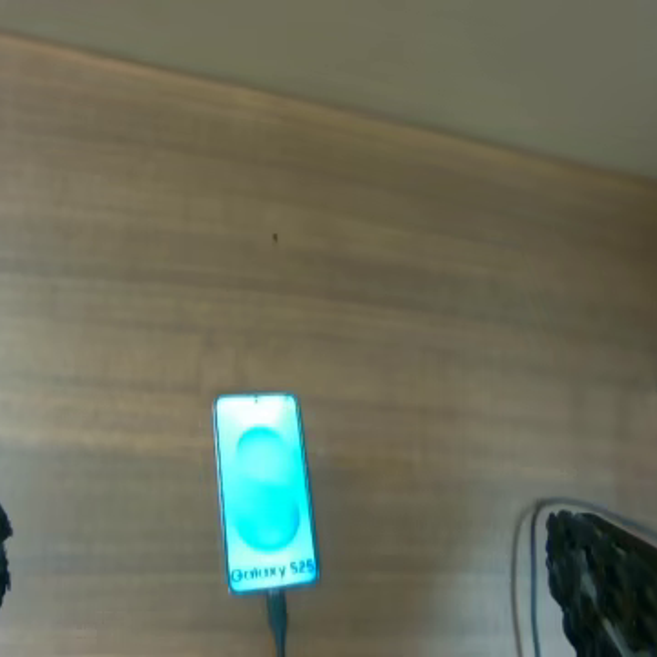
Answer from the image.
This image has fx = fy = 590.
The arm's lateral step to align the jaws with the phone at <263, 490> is 0.02 m left.
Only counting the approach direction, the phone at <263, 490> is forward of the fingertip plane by 0.28 m.
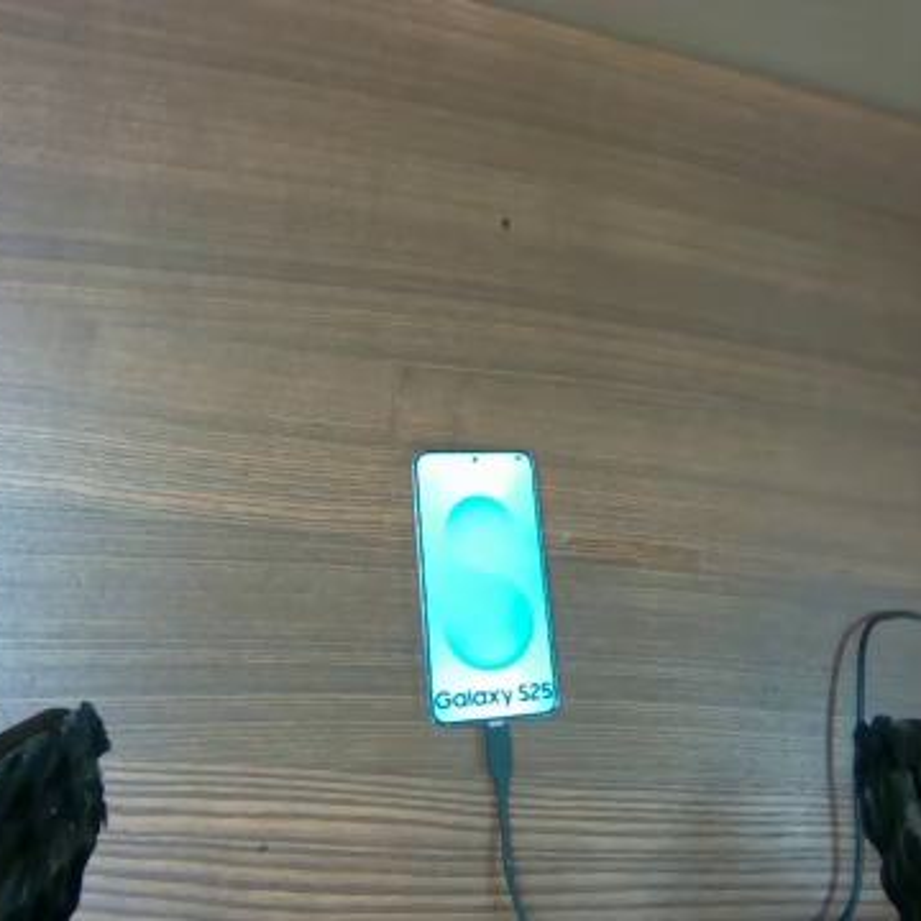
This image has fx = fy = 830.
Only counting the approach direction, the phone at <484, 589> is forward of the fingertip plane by 0.30 m.
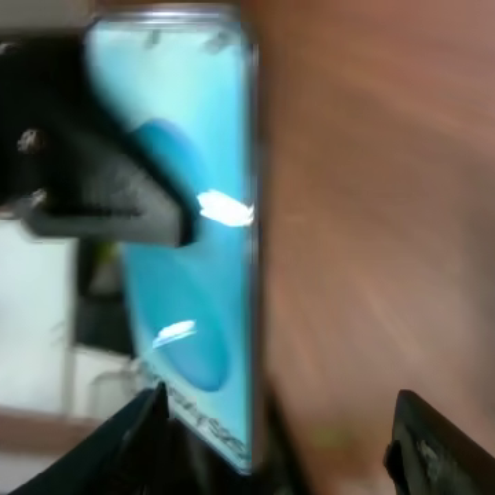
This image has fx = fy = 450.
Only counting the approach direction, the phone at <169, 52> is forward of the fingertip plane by 0.06 m.
